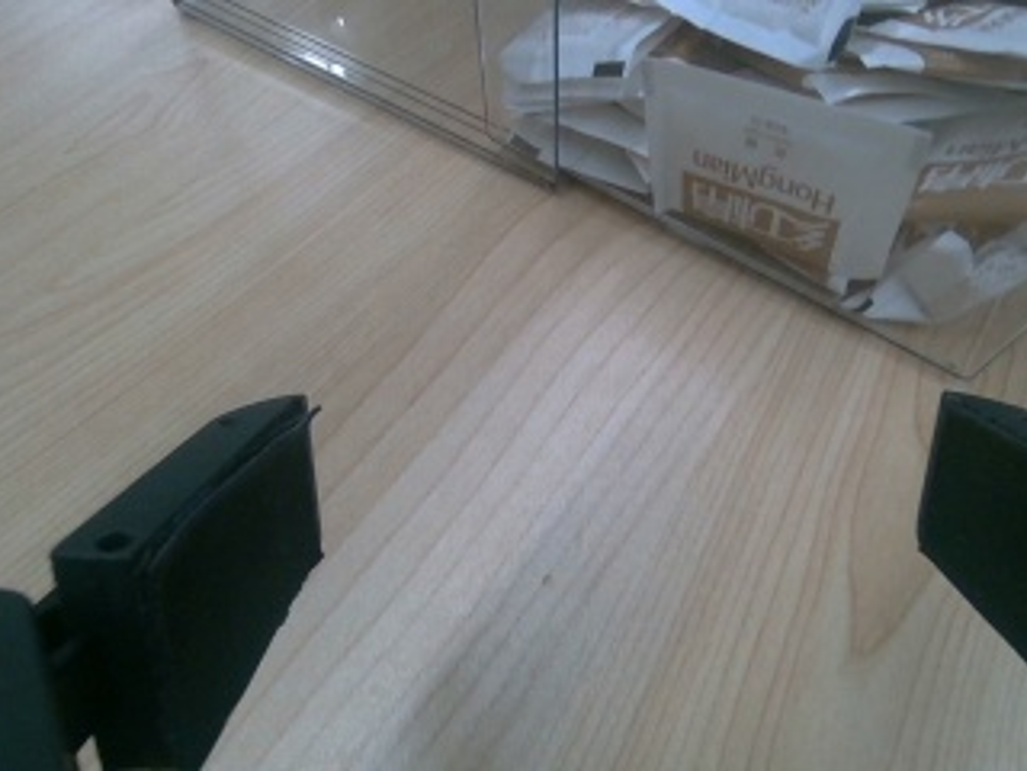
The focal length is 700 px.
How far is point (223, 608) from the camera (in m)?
0.07
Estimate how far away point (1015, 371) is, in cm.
18.5
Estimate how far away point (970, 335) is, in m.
0.17
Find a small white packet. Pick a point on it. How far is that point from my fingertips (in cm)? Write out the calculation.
Where the fingertips would meet: pixel (605, 425), depth ≈ 11.2 cm
Small white packet: pixel (784, 171), depth ≈ 16.8 cm
Forward = object depth − fingertip depth = 16.8 − 11.2 = 5.6 cm
Right of the fingertips ≈ 4.9 cm
Down from the fingertips ≈ -5.8 cm
Distance = √(forward² + right² + down²) = √(5.6² + 4.9² + (-5.8)²) = 9.4 cm
